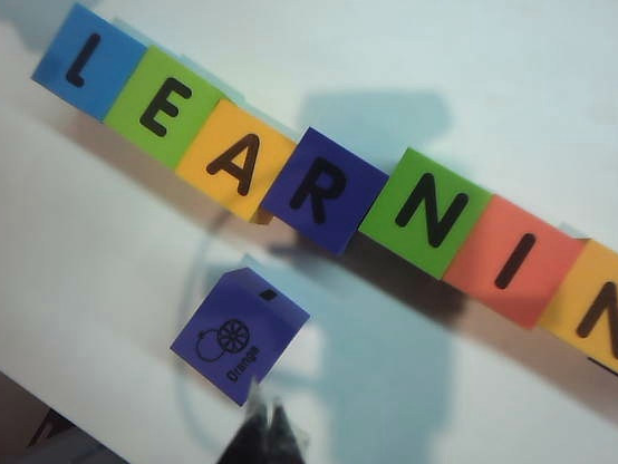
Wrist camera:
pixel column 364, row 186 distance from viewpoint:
10.6 in
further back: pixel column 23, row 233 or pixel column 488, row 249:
Pixel column 23, row 233
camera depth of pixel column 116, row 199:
13.6 in
